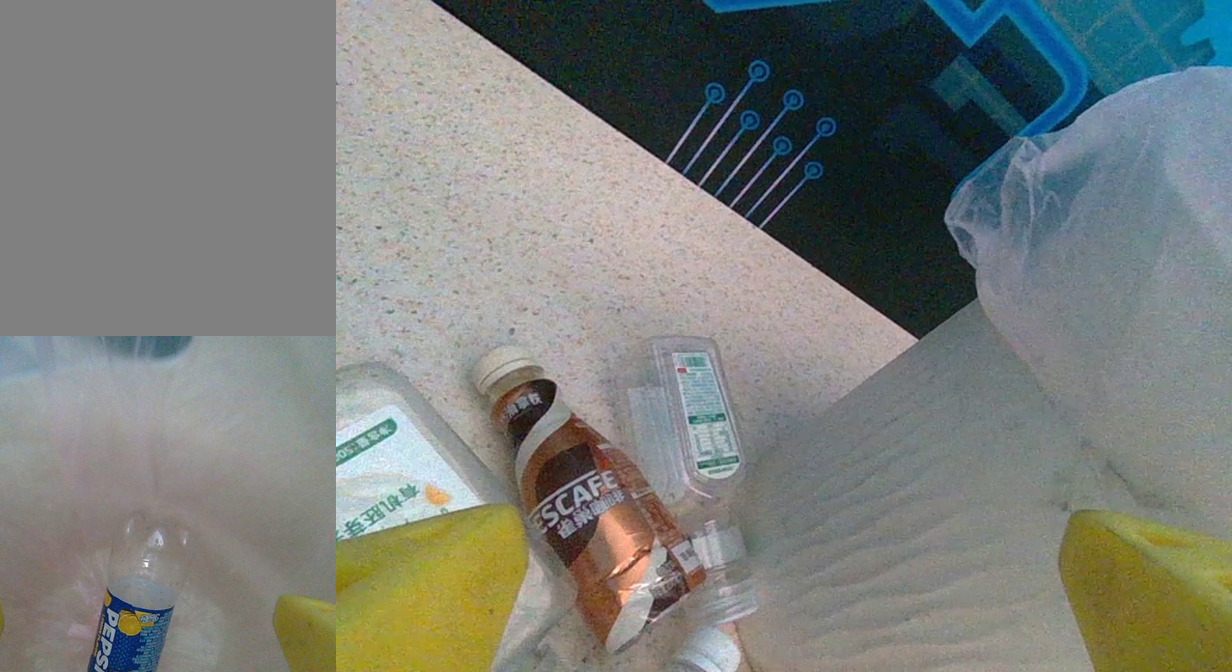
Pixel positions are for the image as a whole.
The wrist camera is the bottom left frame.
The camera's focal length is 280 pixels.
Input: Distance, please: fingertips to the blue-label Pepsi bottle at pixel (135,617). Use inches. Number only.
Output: 5.4
